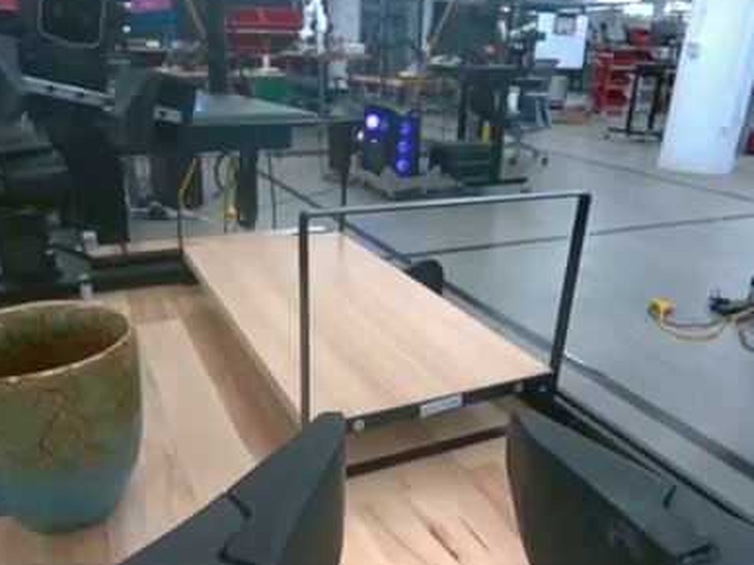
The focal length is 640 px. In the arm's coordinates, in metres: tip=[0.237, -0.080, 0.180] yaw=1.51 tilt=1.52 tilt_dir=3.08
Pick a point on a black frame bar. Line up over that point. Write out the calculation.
Black frame bar: pixel (406, 412)
Where the gripper would land: below the image
Error right in the image ~ 0.029 m
Error up in the image ~ 0.278 m
Image right, in the arm's axes = (cos(yaw), sin(yaw)) = (cos(1.51), sin(1.51)) = (0.061, 0.998)
Image up, in the arm's axes = (-sin(yaw), cos(yaw)) = (-0.998, 0.061)
Move = error right * image right + error up * image up = 0.029 * (0.061, 0.998) + 0.278 * (-0.998, 0.061) = (-0.276, 0.046) m
Goal = tip + move = (0.237, -0.080) + (-0.276, 0.046) = (-0.039, -0.034) m
Length of the move = sqrt((-0.276)**2 + 0.046**2) = 0.280 m
Lined up already (within 0.02 m)? 0.280 >= 0.02, so no
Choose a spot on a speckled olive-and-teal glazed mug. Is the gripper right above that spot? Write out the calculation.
Speckled olive-and-teal glazed mug: pixel (67, 464)
Where the gripper would land: below the image
Error right in the image ~ -0.156 m
Error up in the image ~ 0.181 m
Image right, in the arm's axes = (cos(yaw), sin(yaw)) = (cos(1.51), sin(1.51)) = (0.061, 0.998)
Image up, in the arm's axes = (-sin(yaw), cos(yaw)) = (-0.998, 0.061)
Move = error right * image right + error up * image up = -0.156 * (0.061, 0.998) + 0.181 * (-0.998, 0.061) = (-0.190, -0.145) m
Goal = tip + move = (0.237, -0.080) + (-0.190, -0.145) = (0.047, -0.225) m
Length of the move = sqrt((-0.190)**2 + (-0.145)**2) = 0.239 m
Lined up (within 0.02 m)? 0.239 >= 0.02, so no
